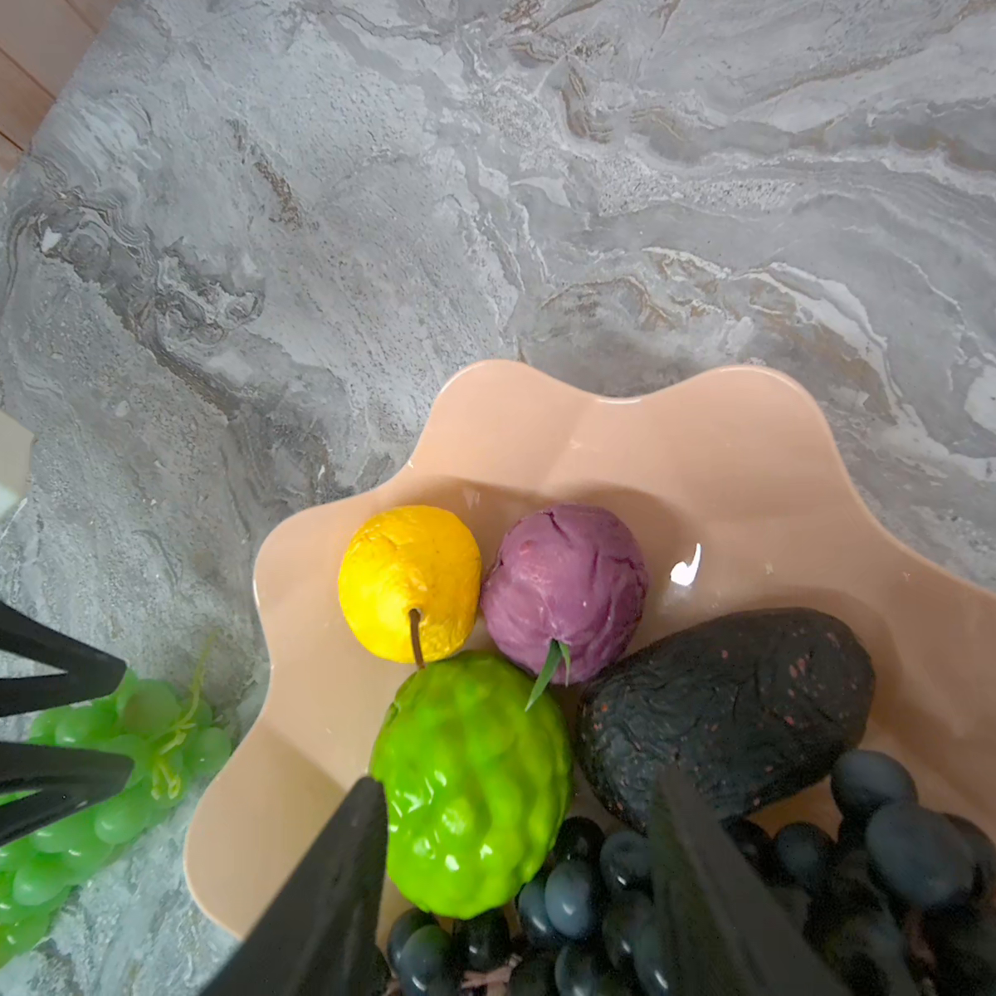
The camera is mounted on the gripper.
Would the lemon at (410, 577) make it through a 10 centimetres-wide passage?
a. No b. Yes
b
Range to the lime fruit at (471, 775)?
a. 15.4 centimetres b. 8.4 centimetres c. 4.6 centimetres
a
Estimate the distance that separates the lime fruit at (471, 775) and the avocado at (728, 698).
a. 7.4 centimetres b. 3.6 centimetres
a
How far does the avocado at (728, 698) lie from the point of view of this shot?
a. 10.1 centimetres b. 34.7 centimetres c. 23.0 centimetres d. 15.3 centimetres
d
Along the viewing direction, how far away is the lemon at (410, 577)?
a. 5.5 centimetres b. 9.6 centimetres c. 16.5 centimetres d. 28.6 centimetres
c
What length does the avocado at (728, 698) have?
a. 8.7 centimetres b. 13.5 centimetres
a
